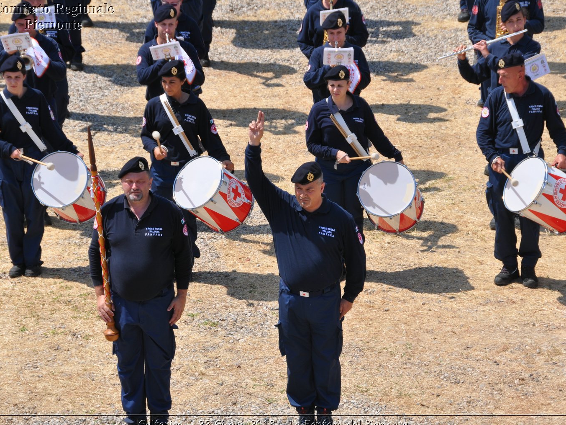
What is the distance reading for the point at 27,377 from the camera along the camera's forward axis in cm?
1378

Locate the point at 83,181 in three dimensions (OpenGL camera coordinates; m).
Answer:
(-2.07, 0.32, -15.72)

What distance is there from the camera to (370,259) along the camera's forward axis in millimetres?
18570

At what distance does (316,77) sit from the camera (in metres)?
19.0

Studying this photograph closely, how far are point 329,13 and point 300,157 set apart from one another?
3827 mm

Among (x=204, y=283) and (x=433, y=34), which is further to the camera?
(x=433, y=34)

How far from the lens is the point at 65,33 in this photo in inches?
903

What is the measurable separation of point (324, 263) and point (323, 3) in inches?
472

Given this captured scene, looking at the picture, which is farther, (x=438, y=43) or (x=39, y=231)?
(x=438, y=43)

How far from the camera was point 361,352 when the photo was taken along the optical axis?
47.9 feet

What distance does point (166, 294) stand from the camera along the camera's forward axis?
11.7m

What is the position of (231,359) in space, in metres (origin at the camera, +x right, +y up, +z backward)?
(-0.49, -1.40, -14.40)

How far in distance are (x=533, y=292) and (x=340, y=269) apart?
5521 millimetres

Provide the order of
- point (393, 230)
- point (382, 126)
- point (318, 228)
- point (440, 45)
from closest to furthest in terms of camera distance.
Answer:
point (318, 228), point (393, 230), point (382, 126), point (440, 45)

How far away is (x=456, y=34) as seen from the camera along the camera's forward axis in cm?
3365

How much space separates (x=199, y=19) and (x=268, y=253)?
443 inches

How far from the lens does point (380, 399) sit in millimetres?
13147

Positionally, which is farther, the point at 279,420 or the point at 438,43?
the point at 438,43

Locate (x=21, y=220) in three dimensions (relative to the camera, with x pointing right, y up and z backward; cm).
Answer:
(-299, -10, -1731)

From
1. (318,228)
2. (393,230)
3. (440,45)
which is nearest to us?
(318,228)

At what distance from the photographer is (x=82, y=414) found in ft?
41.9

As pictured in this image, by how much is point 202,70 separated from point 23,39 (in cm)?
237

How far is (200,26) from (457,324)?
16003mm
